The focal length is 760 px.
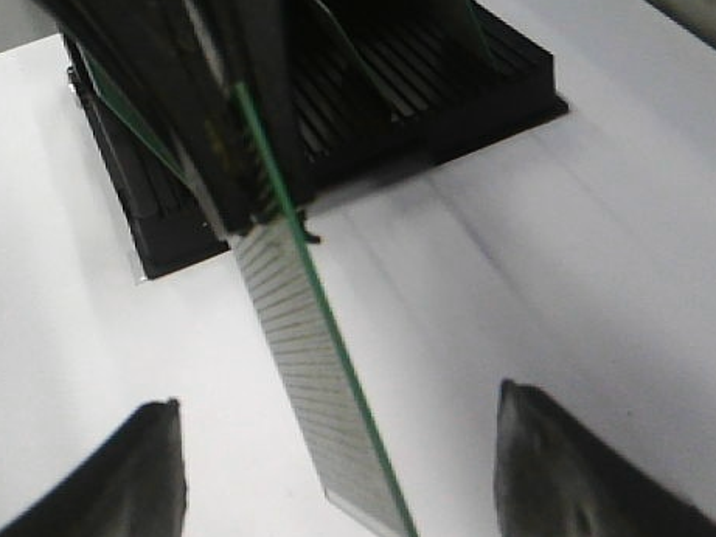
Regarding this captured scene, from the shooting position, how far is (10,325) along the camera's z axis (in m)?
0.40

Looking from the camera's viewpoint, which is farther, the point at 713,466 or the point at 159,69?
the point at 713,466

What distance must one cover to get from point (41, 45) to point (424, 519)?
439 millimetres

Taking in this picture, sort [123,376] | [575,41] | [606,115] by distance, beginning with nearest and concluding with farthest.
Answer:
[123,376], [606,115], [575,41]

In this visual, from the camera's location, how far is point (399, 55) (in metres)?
0.47

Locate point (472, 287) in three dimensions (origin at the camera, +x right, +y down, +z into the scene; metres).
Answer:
(0.059, 0.010, 0.396)

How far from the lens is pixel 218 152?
4.88 inches

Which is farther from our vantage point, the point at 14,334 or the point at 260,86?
the point at 14,334

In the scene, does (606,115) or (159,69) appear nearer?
(159,69)

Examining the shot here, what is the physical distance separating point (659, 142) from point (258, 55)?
38.0 centimetres

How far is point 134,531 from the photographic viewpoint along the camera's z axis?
0.09 metres

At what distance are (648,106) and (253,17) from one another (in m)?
0.40

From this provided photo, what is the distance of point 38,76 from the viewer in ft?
1.74

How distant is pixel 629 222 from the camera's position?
416 mm

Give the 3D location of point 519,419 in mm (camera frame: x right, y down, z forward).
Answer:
(21, 20, 103)

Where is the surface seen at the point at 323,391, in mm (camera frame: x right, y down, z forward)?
(-7, 23, 146)

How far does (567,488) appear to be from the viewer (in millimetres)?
88

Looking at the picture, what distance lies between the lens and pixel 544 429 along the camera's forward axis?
9.9 cm

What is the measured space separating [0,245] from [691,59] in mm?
438

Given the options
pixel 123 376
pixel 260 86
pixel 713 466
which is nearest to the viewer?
pixel 260 86

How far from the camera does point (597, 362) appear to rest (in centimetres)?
36.6

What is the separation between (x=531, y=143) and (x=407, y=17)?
120 millimetres

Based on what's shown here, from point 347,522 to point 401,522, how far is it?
214mm
